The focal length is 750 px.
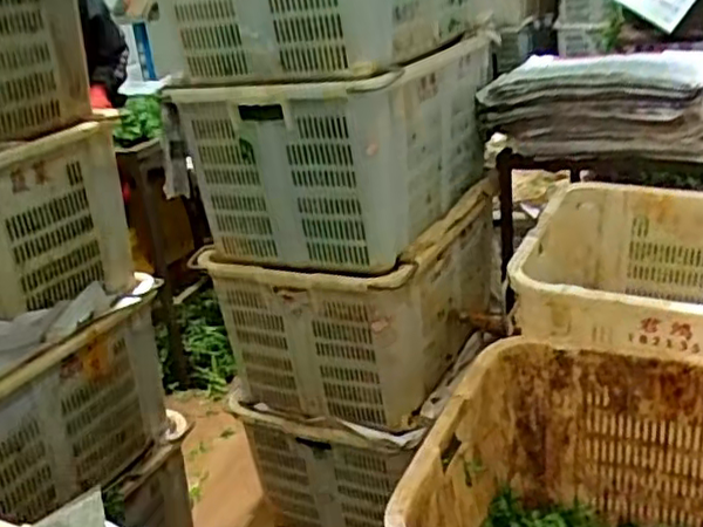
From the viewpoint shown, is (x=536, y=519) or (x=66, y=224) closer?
(x=536, y=519)

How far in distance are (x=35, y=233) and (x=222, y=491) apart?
3.393 feet

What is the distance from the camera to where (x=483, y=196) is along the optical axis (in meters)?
1.70

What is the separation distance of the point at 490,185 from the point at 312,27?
0.66 m

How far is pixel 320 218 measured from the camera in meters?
1.40

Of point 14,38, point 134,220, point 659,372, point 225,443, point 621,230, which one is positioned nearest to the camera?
point 659,372

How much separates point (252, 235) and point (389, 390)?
0.43 m

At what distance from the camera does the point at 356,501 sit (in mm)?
1656

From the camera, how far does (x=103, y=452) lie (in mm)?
1460

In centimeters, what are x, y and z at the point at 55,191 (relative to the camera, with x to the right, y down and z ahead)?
(-50.8, -12.4, 129.2)

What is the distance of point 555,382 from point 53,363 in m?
0.84

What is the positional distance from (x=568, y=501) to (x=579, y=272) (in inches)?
21.64

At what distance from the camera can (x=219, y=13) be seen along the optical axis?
4.344 feet

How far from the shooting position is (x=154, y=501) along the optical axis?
1595 millimetres

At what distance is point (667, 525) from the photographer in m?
1.12

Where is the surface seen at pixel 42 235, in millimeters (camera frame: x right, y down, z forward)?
(-519, -46, 1267)

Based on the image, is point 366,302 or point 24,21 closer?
point 24,21

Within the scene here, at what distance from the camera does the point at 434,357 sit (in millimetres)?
1656

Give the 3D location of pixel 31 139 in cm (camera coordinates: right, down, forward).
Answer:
(-52.2, -20.1, 122.7)

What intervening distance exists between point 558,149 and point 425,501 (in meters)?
1.03

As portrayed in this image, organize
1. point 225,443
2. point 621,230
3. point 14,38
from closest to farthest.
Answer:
1. point 14,38
2. point 621,230
3. point 225,443

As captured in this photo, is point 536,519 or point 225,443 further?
point 225,443

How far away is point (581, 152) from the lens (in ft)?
5.47
